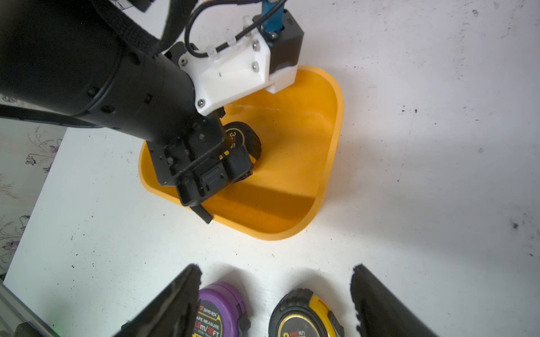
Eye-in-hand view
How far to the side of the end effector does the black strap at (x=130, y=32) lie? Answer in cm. 7.2 to the left
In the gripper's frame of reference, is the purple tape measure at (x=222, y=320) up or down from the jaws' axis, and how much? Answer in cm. 12.4 down
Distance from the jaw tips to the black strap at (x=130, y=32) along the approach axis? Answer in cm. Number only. 5.0
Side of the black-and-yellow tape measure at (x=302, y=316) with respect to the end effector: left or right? right
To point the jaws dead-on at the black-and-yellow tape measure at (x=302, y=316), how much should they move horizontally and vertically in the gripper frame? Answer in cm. 2.6 to the right, 9.2 down
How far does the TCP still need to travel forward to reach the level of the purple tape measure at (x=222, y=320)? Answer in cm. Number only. 4.2
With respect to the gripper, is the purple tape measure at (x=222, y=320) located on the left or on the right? left
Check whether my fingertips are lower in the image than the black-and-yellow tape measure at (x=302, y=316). no
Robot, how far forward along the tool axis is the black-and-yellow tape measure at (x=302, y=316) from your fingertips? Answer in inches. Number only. 1.2
